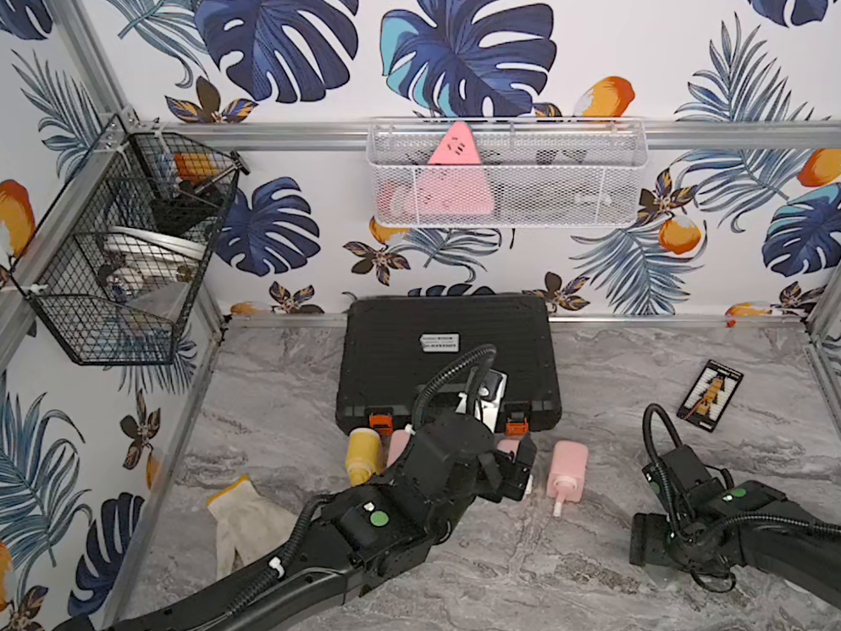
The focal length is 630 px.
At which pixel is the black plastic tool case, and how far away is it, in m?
(390, 345), 1.109 m
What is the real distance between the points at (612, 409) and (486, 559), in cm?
36.0
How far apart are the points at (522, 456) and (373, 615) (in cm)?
36.8
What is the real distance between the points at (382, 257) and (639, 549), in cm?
70.0
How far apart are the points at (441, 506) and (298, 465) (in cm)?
52.9
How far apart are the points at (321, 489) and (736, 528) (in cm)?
64.0
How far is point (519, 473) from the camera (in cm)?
69.1
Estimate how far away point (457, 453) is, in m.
0.545
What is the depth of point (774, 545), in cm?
58.8
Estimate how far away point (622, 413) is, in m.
1.107
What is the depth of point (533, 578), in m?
0.916
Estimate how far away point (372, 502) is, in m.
0.558
